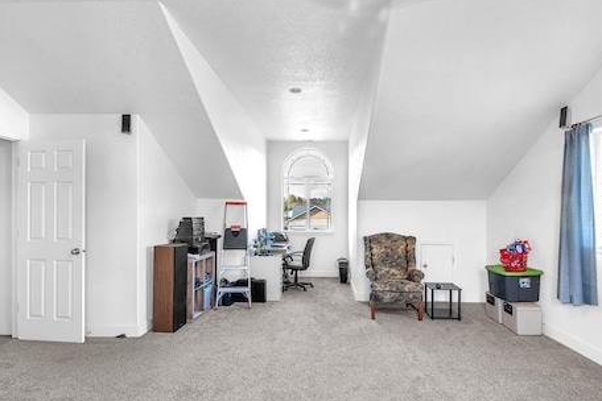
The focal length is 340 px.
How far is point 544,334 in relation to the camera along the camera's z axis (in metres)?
3.62

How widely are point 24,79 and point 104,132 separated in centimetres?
80

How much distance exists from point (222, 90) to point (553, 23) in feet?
11.1

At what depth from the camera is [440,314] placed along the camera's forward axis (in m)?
4.39

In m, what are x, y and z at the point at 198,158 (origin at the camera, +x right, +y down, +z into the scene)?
(-1.33, -0.53, 4.62)

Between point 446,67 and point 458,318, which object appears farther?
point 458,318

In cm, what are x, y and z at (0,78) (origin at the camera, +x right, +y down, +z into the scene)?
(-297, -119, 365)

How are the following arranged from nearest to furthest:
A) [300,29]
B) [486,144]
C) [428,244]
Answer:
[300,29] → [486,144] → [428,244]

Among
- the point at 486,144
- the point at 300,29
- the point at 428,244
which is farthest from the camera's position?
the point at 428,244

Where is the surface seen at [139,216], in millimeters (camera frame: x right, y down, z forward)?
(-1802, 199, 3928)

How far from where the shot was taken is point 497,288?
414cm

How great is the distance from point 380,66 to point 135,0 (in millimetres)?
2070

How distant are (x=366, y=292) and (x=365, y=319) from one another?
865 millimetres

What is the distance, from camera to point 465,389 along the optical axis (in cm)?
248

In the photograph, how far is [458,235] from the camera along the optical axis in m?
5.07

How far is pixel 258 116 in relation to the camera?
5701mm

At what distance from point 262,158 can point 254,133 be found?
842 mm

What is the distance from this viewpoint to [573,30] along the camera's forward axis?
283cm

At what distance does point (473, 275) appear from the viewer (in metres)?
5.00

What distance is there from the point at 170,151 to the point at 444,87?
329 centimetres

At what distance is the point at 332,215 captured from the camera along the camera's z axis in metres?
7.62

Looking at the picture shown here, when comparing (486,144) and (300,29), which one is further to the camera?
(486,144)

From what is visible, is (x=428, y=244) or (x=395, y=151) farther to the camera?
(x=428, y=244)
